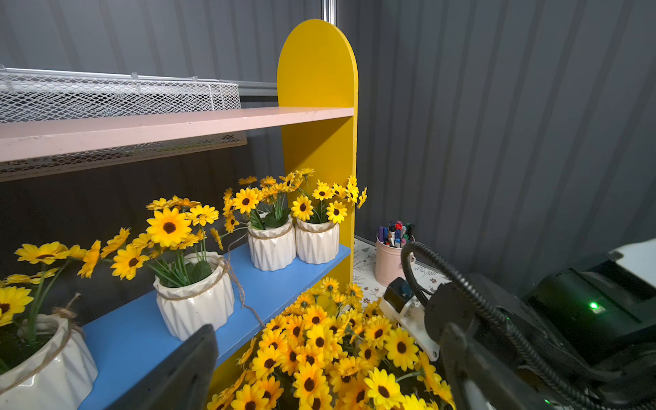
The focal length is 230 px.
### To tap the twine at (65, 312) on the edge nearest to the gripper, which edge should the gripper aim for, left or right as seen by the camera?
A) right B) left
A) right

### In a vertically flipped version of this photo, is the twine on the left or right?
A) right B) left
B) left

